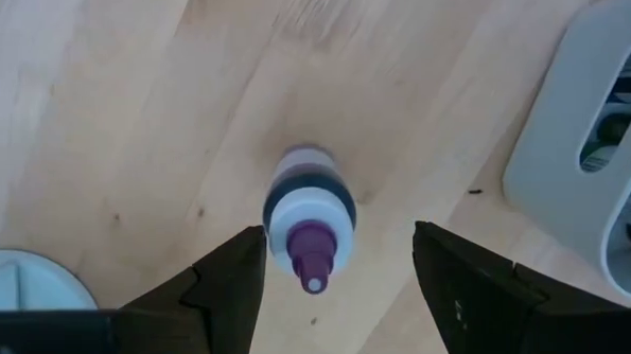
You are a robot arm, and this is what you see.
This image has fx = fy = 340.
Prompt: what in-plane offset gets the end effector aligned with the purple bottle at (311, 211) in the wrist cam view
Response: left 0.008 m and up 0.012 m

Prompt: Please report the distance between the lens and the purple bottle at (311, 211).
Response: roughly 0.096 m

